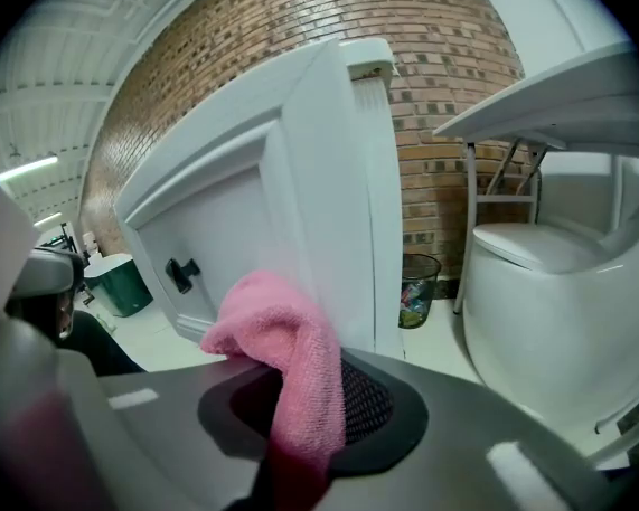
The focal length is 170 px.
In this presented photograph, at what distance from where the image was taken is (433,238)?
67.8 cm

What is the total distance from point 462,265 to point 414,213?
369 mm

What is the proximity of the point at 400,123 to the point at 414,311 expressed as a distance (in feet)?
2.440

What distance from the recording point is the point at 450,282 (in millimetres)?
709

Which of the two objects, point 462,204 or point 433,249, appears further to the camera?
point 433,249

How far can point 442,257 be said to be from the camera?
69.7 centimetres

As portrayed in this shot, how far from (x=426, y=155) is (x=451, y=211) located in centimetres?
25.6

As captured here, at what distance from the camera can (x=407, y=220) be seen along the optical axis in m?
0.682

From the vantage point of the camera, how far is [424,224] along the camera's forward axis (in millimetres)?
666

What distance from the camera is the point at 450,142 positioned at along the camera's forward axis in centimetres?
50.6

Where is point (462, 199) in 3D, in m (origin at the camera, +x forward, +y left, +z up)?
(0.576, -0.605, 0.244)

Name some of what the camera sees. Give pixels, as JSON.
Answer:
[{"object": "pink cloth", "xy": [292, 361]}, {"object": "brick wall", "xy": [448, 114]}]

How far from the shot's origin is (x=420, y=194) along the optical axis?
0.625 meters

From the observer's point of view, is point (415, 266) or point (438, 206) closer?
point (438, 206)

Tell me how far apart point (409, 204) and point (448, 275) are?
16.30 inches

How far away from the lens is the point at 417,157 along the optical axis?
0.571m

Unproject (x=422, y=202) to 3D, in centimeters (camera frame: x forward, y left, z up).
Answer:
(63.6, -43.2, 22.5)
